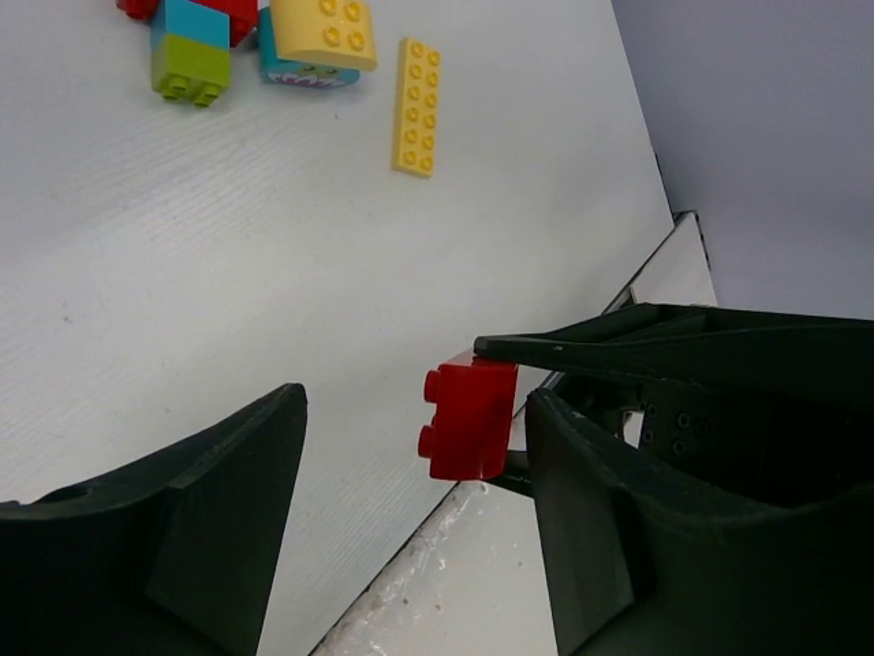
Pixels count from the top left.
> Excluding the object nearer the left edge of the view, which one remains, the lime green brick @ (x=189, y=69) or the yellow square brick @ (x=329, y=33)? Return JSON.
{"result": "the yellow square brick"}
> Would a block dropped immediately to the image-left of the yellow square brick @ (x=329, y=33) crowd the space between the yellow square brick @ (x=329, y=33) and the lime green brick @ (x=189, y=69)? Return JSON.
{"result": "yes"}
